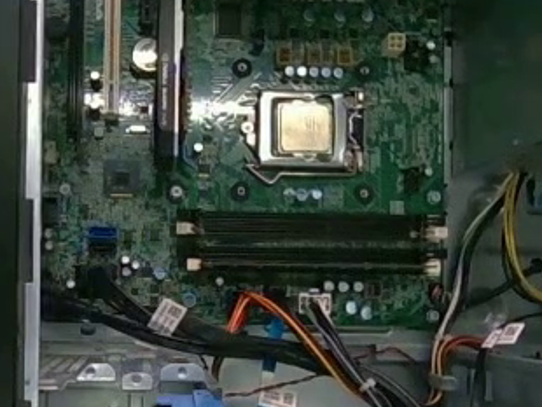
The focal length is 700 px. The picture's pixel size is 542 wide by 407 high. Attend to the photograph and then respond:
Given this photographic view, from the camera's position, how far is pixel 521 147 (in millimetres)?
385

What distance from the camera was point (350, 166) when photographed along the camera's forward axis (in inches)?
17.27

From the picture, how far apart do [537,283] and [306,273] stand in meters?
0.151

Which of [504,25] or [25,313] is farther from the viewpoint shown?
[504,25]

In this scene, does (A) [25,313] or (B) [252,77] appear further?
(B) [252,77]

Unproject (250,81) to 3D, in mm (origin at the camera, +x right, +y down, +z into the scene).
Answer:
(-13, -73, 436)

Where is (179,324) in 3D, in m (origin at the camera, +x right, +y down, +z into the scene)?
(-0.046, 0.060, 0.341)

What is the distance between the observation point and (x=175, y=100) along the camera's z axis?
0.366 m

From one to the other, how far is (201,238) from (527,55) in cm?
19.4

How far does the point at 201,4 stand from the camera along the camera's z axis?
438 mm

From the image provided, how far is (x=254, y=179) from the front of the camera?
0.429m

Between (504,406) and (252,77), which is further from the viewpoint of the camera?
(252,77)

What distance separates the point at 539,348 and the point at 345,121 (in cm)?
18.7

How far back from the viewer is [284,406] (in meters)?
0.374

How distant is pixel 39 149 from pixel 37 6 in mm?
54

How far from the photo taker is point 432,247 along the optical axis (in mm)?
436

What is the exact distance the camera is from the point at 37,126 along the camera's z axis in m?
0.264

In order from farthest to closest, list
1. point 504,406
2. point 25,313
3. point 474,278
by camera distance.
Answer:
point 474,278
point 504,406
point 25,313

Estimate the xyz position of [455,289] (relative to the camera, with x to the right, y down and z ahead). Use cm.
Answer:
(11.0, 5.3, 43.7)

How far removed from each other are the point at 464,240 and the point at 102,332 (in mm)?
228

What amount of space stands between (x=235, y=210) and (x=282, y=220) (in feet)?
0.094

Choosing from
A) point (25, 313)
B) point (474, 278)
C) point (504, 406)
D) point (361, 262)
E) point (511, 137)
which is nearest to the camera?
point (25, 313)

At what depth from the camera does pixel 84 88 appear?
413 mm
